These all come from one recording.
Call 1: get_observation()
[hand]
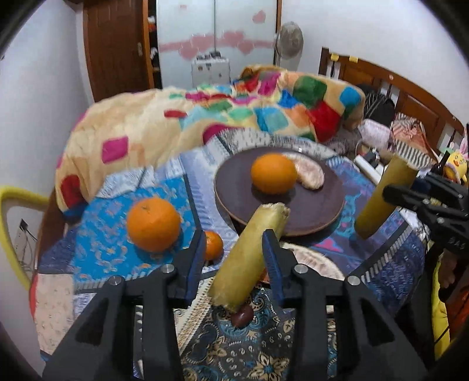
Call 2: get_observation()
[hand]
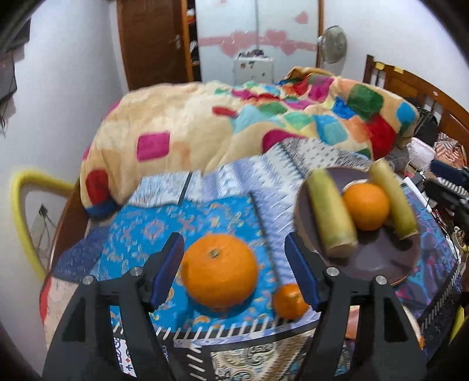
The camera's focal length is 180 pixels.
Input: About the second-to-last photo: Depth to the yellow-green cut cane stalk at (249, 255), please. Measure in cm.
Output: I'd say 14.8 cm.
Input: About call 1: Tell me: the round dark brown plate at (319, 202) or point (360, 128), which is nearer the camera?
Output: The round dark brown plate at (319, 202), by the look of it.
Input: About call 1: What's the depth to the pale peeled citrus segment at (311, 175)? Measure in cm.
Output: Roughly 26.0 cm.
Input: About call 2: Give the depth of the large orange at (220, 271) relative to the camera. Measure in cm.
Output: Close to 12.1 cm.
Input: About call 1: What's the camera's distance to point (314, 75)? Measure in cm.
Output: Its depth is about 61.3 cm.
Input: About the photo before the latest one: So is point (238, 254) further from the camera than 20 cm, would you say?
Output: No
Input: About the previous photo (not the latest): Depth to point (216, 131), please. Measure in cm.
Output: The depth is 43.3 cm.
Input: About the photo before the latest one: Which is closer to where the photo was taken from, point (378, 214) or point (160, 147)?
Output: It looks like point (378, 214) is nearer.
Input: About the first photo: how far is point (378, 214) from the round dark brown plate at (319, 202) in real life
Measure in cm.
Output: About 9.8 cm apart.
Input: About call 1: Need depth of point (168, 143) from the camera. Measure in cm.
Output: 45.7 cm.
